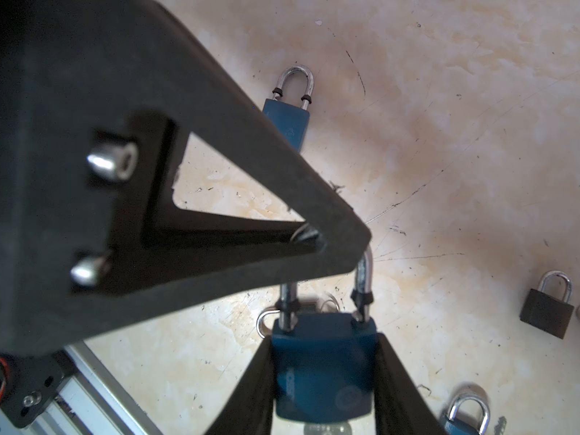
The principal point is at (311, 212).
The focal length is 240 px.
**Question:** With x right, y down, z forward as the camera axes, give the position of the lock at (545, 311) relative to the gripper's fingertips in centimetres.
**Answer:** (19.1, 2.8, 11.0)

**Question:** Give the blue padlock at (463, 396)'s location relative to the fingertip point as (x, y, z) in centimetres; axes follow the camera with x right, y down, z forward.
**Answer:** (12.6, 9.9, 11.7)

